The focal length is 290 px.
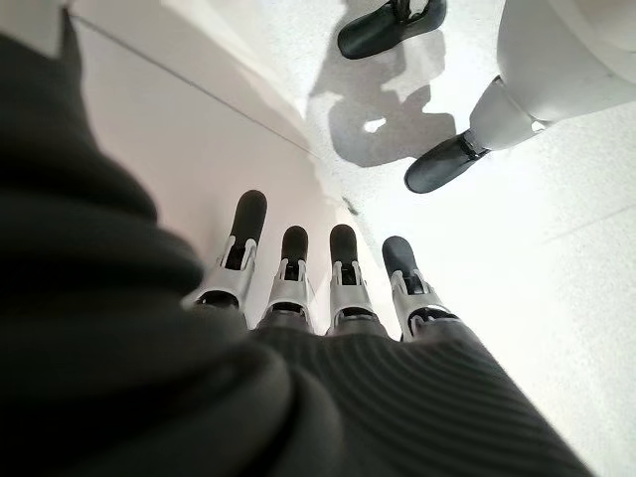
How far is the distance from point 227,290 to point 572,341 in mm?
637

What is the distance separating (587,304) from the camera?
1.552 ft

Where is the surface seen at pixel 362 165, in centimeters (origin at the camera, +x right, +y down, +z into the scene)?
(12.5, -13.8, 53.9)

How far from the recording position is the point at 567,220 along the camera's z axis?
47.2cm

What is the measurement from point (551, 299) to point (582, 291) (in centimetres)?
4.8

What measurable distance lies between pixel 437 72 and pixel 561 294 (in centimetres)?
42.1

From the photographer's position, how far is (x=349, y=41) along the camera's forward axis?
0.487 metres

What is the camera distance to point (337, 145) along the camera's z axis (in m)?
0.544

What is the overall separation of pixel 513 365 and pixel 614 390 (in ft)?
0.524

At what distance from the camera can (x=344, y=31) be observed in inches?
19.26

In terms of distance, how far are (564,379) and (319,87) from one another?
0.658 m

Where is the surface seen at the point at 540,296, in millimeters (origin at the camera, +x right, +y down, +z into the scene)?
(410, 93, 489)

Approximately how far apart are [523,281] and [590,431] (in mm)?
284

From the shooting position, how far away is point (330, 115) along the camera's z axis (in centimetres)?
54.1

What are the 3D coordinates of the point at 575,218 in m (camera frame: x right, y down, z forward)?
(0.454, -0.037, 0.470)

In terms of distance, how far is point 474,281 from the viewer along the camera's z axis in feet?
1.682

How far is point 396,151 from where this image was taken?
1.715ft

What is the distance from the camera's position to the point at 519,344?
503 millimetres
